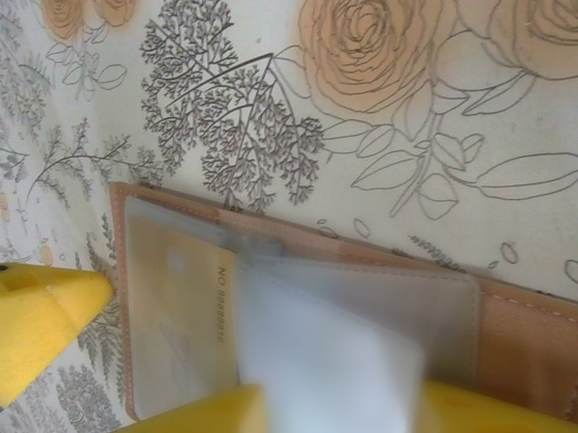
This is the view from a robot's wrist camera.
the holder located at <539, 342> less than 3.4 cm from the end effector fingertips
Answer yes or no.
No

